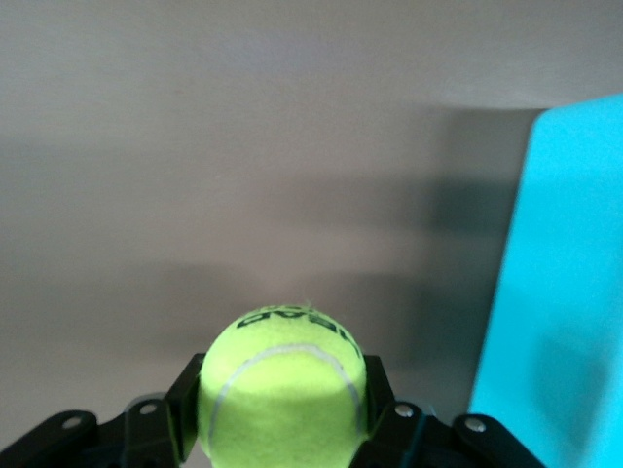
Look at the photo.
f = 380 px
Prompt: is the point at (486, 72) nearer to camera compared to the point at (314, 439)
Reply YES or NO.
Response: NO.

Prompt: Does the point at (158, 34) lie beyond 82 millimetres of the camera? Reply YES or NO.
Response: YES.

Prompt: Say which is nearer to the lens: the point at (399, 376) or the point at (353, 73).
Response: The point at (353, 73).

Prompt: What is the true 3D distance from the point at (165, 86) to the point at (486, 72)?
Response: 158 millimetres.

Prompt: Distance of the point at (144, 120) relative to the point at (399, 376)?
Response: 200 millimetres.

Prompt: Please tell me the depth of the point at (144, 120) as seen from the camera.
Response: 183 millimetres.

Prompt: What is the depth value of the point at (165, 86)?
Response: 180 millimetres.

